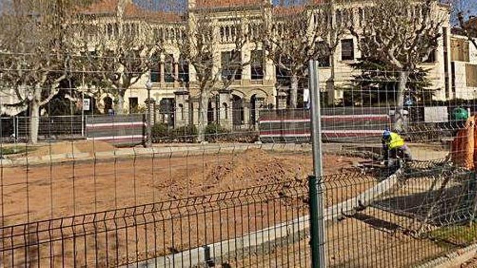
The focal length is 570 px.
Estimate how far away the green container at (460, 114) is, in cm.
993.0
